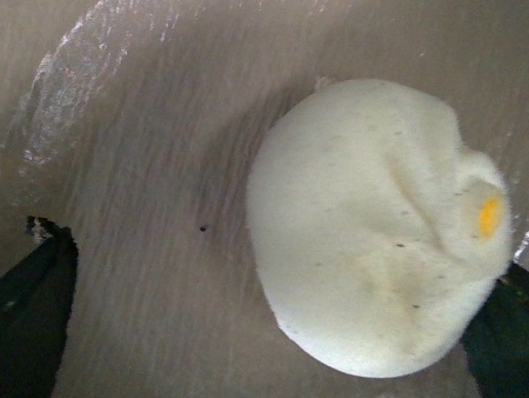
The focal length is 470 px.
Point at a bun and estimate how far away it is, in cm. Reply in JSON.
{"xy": [375, 225], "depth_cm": 7.7}
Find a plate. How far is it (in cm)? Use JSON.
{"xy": [126, 90], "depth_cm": 14.8}
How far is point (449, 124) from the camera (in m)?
0.084
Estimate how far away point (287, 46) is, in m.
0.140
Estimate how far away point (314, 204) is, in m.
0.083
